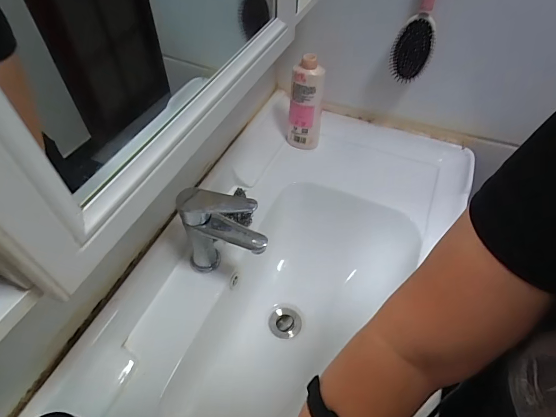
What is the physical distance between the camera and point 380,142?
788 mm

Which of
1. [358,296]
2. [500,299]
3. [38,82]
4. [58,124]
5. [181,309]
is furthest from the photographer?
[58,124]

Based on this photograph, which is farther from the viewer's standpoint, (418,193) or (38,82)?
(38,82)

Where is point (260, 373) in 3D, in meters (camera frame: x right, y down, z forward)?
(-0.030, 0.289, 0.623)

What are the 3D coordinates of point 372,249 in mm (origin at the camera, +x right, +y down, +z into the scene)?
(171, 74, 641)

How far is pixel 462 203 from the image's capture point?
659mm

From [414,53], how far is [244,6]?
32.1cm

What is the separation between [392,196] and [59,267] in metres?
0.593

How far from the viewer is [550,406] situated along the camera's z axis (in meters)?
0.233

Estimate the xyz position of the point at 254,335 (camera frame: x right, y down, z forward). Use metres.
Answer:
(-0.042, 0.227, 0.635)

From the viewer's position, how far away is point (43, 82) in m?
1.421

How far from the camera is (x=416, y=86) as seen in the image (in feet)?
2.262

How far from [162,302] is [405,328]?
399mm

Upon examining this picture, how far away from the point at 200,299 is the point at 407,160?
19.91 inches

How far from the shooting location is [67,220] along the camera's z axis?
0.747 ft

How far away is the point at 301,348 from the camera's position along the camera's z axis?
2.133 feet

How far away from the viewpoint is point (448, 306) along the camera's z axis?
27.1 centimetres

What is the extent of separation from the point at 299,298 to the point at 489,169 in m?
0.505

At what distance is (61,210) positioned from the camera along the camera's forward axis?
0.726ft

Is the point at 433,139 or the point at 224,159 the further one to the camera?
the point at 433,139

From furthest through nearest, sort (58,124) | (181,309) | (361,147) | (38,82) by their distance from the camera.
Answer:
(58,124) > (38,82) > (361,147) > (181,309)

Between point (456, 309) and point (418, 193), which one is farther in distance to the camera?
point (418, 193)

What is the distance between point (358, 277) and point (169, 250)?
334 millimetres
